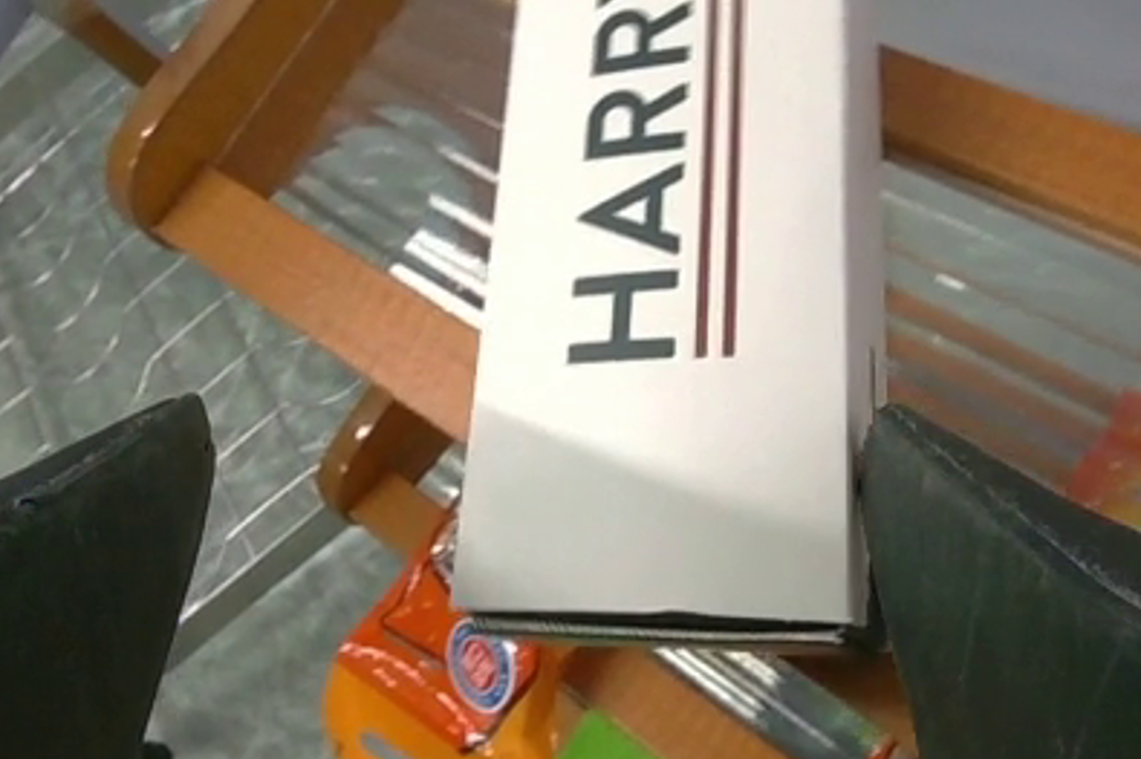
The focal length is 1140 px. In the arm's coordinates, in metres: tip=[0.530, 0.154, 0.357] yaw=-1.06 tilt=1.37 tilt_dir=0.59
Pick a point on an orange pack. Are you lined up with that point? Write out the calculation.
Orange pack: pixel (440, 705)
Spot straight below the gripper: (566, 461)
Error right in the image ~ -0.095 m
Error up in the image ~ -0.011 m
Image right, in the arm's axes = (cos(yaw), sin(yaw)) = (cos(-1.06), sin(-1.06)) = (0.489, -0.872)
Image up, in the arm's axes = (-sin(yaw), cos(yaw)) = (0.872, 0.489)
Move = error right * image right + error up * image up = -0.095 * (0.489, -0.872) + (-0.011) * (0.872, 0.489) = (-0.056, 0.077) m
Goal = tip + move = (0.530, 0.154) + (-0.056, 0.077) = (0.474, 0.231) m
Distance to move = sqrt((-0.056)**2 + 0.077**2) = 0.095 m
Lined up (within 0.02 m)? 0.095 >= 0.02, so no
